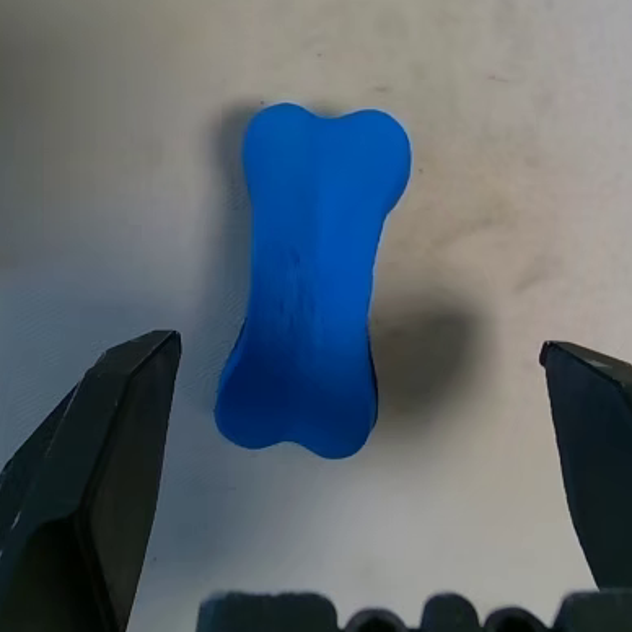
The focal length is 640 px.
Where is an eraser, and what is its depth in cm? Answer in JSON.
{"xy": [313, 274], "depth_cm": 12.8}
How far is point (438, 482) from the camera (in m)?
0.15
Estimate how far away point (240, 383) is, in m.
0.13
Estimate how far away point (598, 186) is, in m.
0.14
